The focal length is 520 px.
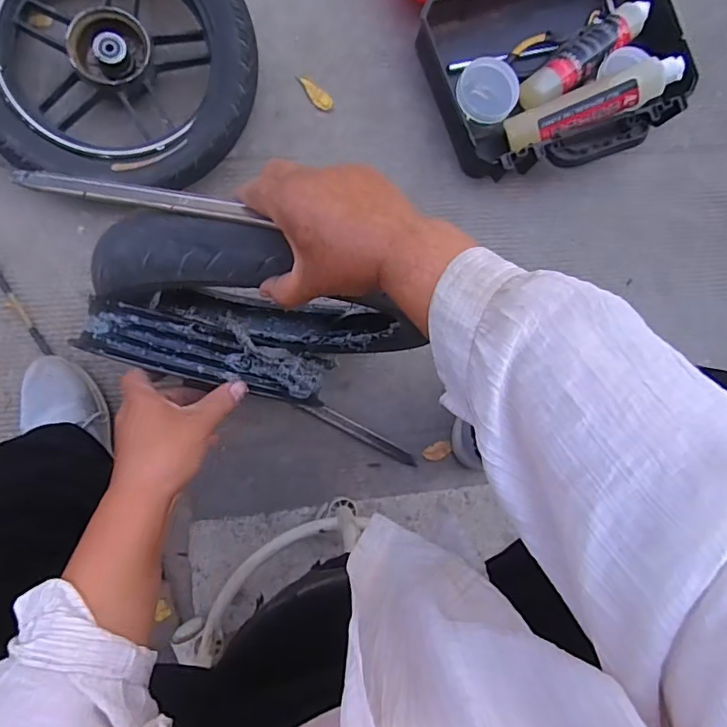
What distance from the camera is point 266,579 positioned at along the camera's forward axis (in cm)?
69.7

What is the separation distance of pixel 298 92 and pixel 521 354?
63.8 cm

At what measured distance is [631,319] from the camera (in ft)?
0.823

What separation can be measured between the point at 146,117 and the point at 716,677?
0.791 meters

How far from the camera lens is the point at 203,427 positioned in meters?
0.393

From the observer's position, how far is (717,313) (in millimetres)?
842

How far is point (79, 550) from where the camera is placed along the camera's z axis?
33.1cm

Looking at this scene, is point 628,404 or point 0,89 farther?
point 0,89

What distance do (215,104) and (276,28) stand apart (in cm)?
20.2

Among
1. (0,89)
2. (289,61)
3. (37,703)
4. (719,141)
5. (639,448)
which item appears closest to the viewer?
(639,448)

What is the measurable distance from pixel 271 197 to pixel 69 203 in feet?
1.599

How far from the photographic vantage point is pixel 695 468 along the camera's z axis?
0.211 metres

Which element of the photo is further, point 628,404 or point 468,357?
point 468,357

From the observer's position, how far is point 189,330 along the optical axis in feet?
1.456

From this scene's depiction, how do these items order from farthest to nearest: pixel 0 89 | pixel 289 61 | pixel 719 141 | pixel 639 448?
pixel 719 141 > pixel 289 61 > pixel 0 89 > pixel 639 448

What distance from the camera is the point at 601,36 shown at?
761 millimetres

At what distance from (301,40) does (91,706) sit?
80.3 cm

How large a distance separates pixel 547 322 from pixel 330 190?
15.6 centimetres

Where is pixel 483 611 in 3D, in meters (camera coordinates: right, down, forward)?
(0.082, 0.169, 0.355)

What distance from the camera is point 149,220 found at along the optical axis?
0.393 meters

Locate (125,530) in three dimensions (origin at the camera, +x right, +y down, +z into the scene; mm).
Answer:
(-153, 107, 334)

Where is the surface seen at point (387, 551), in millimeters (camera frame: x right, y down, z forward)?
(20, 153, 423)

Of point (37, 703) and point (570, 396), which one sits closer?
point (570, 396)
